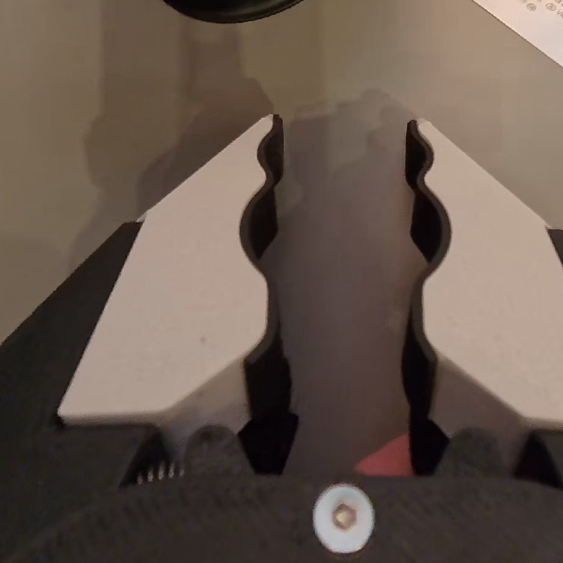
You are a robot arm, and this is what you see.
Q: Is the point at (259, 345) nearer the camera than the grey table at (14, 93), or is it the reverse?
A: Looking at the point at (259, 345) and the grey table at (14, 93), the camera sits closer to the point at (259, 345).
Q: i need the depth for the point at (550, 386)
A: Seen from the camera, the point at (550, 386) lies at a depth of 0.067 meters.
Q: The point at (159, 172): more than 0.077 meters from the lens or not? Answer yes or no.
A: yes
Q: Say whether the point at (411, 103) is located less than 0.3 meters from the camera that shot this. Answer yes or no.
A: yes
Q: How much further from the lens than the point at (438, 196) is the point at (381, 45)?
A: In this image, the point at (381, 45) is behind the point at (438, 196) by roughly 0.052 meters.
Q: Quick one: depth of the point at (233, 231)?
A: The z-distance from the camera to the point at (233, 231) is 0.093 meters.
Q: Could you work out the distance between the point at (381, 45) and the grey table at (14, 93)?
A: A straight line from the point at (381, 45) to the grey table at (14, 93) would be 0.143 meters long.
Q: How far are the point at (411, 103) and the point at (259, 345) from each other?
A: A string stretched from the point at (411, 103) to the point at (259, 345) would measure 0.103 meters.
